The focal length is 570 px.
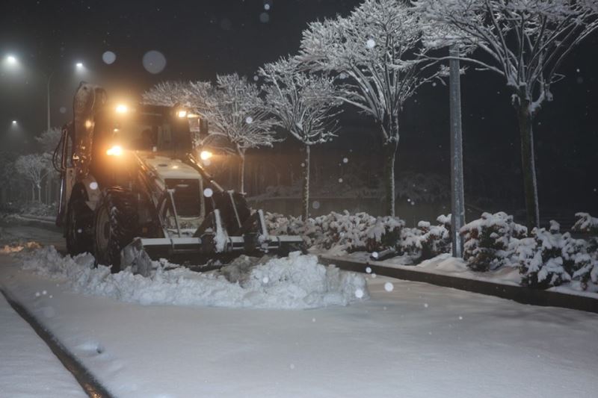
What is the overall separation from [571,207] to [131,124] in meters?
27.9

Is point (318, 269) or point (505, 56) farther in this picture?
point (505, 56)

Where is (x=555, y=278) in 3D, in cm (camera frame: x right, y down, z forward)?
(379, 117, 836)

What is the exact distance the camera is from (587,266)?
321 inches

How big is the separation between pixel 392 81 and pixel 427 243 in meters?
7.55

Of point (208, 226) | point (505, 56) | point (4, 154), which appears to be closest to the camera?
point (208, 226)

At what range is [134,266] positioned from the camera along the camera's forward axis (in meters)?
9.12

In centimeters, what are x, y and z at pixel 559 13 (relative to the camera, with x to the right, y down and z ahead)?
(518, -369, 1125)

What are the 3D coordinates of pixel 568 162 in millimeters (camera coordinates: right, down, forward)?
(15901, -2161, 33375)

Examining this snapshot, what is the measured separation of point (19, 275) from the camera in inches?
440

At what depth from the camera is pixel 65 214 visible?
13070 millimetres

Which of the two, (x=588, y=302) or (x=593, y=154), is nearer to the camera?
(x=588, y=302)

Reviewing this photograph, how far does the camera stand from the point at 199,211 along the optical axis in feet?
34.2

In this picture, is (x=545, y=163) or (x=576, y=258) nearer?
(x=576, y=258)

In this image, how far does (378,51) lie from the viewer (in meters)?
17.3

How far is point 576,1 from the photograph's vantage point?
433 inches

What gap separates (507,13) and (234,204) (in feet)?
25.3

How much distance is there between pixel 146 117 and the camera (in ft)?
38.1

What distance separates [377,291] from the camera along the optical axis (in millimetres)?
9648

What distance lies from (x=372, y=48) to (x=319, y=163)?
89.1ft

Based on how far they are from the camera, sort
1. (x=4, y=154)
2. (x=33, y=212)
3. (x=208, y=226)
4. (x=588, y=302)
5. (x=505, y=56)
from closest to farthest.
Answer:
(x=588, y=302), (x=208, y=226), (x=505, y=56), (x=33, y=212), (x=4, y=154)

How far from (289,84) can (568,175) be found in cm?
1912

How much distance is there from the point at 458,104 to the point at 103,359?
358 inches
